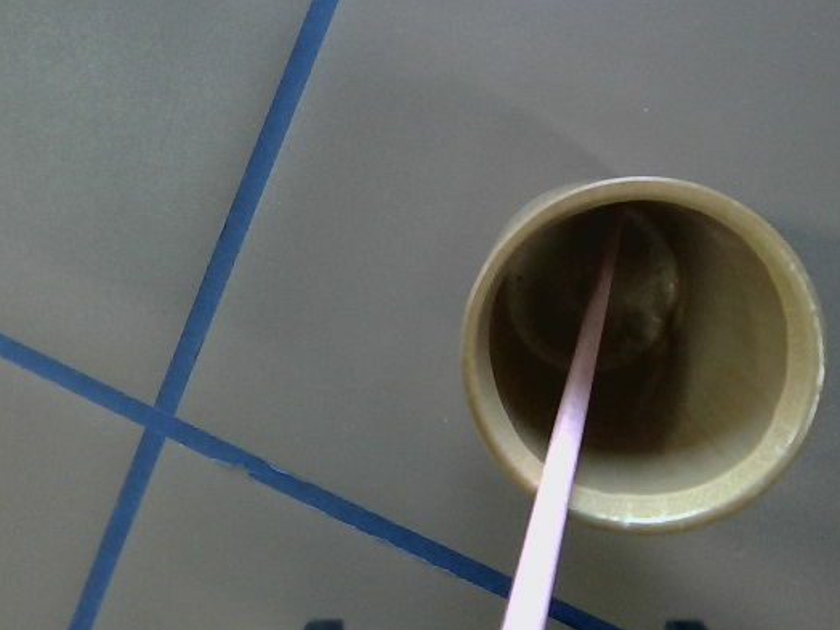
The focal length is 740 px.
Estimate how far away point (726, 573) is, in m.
0.303
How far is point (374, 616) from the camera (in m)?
0.322
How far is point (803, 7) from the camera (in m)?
0.280
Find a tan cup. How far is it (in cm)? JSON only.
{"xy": [710, 358], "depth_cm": 23.3}
